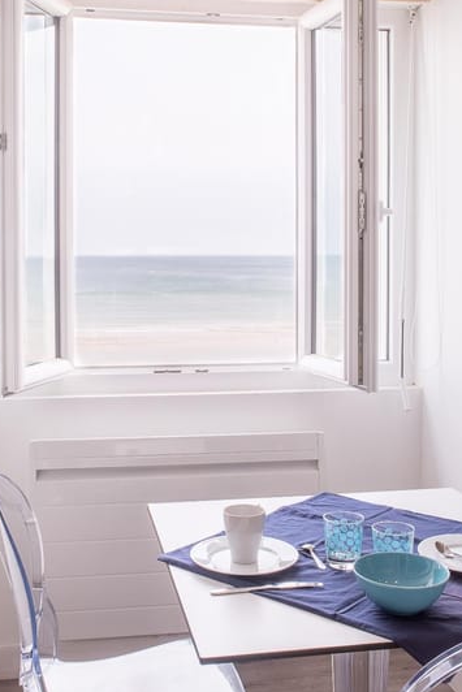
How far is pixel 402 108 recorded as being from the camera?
2981 millimetres

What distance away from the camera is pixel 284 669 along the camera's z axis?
279 cm

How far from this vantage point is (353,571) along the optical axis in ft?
4.99

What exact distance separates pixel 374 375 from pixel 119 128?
1.26 metres

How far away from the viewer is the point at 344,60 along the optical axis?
2.55 metres

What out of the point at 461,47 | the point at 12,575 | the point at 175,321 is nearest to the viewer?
the point at 12,575

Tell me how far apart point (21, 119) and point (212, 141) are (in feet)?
2.73

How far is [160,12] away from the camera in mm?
2853

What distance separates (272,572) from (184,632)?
139 cm

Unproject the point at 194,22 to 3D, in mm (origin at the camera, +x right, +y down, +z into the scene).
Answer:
(-123, -1089, 2908)

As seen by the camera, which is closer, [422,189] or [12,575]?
[12,575]

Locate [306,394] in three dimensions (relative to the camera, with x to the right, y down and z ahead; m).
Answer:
(0.25, 0.16, 2.90)

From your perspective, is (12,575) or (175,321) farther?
(175,321)

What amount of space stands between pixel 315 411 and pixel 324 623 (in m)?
1.55

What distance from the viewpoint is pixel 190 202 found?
3.11m

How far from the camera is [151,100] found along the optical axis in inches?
120

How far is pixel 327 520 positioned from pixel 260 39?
1994 mm

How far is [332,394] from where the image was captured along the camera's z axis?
291cm

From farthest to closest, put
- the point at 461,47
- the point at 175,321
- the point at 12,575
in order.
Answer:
the point at 175,321 > the point at 461,47 > the point at 12,575

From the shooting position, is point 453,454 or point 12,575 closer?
point 12,575

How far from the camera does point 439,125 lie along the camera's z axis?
2.80 m

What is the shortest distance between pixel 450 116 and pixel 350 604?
178 cm

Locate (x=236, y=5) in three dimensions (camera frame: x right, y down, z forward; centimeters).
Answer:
(2, -114, 288)
